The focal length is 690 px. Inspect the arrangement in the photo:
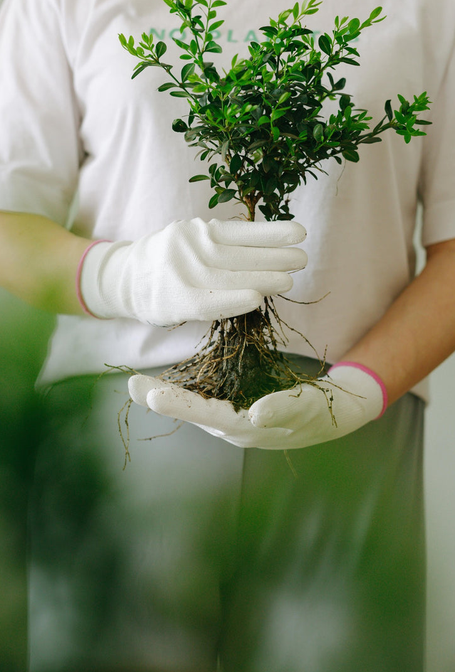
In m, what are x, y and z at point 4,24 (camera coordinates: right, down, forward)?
(-0.33, -0.47, 1.03)

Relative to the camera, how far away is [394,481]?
1.00m

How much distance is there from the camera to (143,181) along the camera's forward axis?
0.98m

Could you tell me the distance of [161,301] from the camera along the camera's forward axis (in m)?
0.81

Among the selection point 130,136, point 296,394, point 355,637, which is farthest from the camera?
point 130,136

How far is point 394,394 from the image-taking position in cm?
95

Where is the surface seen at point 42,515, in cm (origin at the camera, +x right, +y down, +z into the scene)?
(-7, 7, 26)

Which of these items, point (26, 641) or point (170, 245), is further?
point (170, 245)

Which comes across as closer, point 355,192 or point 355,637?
point 355,637

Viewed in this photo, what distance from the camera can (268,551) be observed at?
314 millimetres

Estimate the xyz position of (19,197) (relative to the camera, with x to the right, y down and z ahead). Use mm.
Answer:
(-297, -197, 984)

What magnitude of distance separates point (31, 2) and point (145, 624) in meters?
0.97

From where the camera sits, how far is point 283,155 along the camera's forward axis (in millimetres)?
684

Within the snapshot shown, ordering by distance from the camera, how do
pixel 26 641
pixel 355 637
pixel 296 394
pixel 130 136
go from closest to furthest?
1. pixel 26 641
2. pixel 355 637
3. pixel 296 394
4. pixel 130 136

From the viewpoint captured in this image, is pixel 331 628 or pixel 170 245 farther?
pixel 170 245

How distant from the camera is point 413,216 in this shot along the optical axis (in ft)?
3.65

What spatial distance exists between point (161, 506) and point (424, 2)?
918 mm

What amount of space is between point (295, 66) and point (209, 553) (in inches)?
19.0

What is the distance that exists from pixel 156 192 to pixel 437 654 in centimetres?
79

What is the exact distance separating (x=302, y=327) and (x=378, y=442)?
23 centimetres

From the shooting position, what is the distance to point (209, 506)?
0.93 ft

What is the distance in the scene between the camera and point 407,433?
111cm

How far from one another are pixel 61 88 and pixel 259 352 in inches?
19.9
